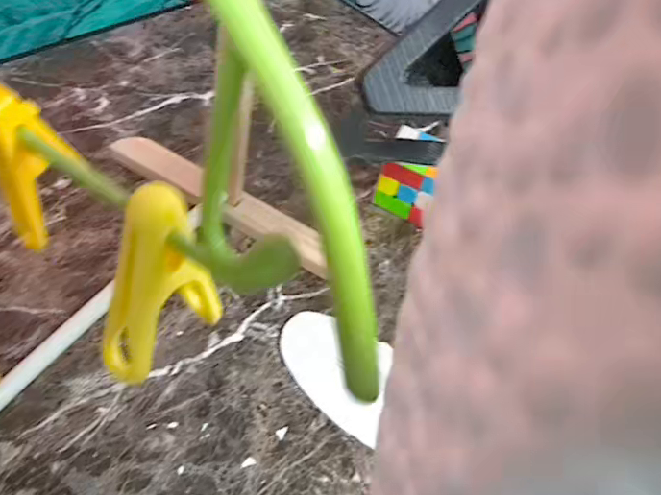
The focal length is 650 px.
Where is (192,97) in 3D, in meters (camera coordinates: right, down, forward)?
(-0.137, -0.147, 0.668)

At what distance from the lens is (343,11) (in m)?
0.837

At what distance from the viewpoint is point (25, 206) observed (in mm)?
214

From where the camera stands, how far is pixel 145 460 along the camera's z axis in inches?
16.80

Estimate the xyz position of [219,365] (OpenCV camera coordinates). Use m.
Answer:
(-0.075, 0.075, 0.476)

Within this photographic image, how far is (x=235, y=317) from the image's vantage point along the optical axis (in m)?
0.502

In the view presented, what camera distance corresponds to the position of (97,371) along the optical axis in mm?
461

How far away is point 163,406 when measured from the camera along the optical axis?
451mm

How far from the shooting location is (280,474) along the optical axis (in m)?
0.432

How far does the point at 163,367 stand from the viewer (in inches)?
18.46

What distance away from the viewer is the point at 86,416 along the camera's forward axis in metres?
0.440
